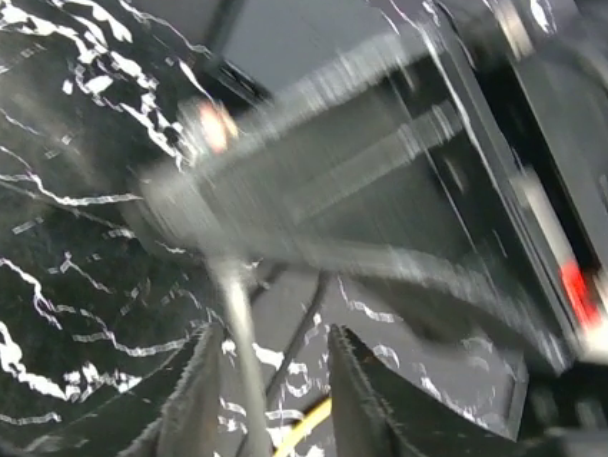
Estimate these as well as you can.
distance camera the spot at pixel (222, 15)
The camera is 0.345 m from the spot at pixel (222, 15).
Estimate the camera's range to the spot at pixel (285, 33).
Depth: 0.342 m.
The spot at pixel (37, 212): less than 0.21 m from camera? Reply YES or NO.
NO
